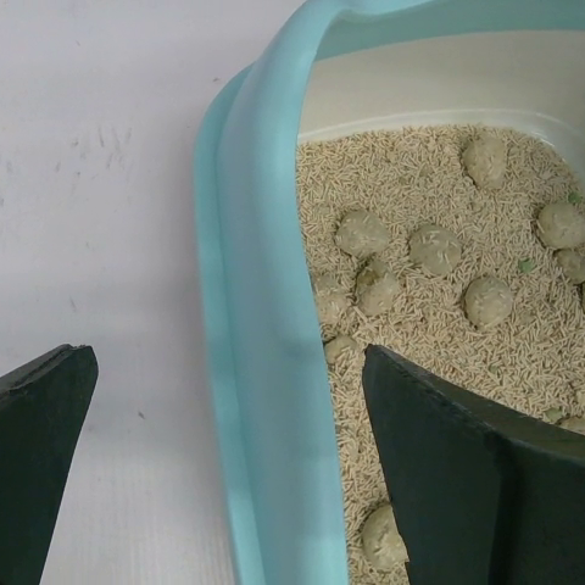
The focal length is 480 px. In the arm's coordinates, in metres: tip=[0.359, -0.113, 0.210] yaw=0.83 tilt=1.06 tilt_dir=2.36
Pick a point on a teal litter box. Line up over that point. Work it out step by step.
Teal litter box: at (351, 66)
Spot straight below the gripper: (212, 367)
Gap right in the image ≈ 0.081 m
Gap up in the image ≈ 0.180 m
Image right, in the arm's axes = (cos(yaw), sin(yaw)) = (cos(0.83), sin(0.83)) = (0.675, 0.738)
Image up, in the arm's axes = (-sin(yaw), cos(yaw)) = (-0.738, 0.675)
Move = gap right * image right + gap up * image up = 0.081 * (0.675, 0.738) + 0.180 * (-0.738, 0.675) = (-0.078, 0.181) m
Target = tip + move = (0.359, -0.113) + (-0.078, 0.181) = (0.281, 0.068) m
Length of the move = sqrt((-0.078)^2 + 0.181^2) = 0.197 m
Lined up to begin with (within 0.02 m)? 0.197 >= 0.02, so no
